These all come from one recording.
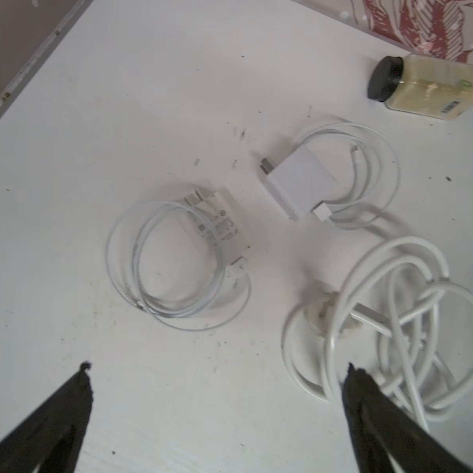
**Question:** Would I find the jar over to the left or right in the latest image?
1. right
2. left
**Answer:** 1

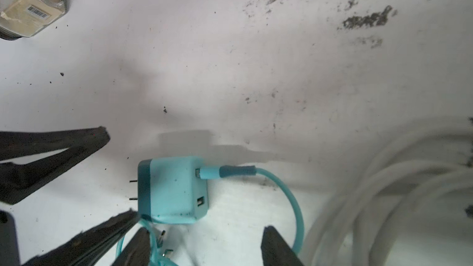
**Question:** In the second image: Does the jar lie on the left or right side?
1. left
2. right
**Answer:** 1

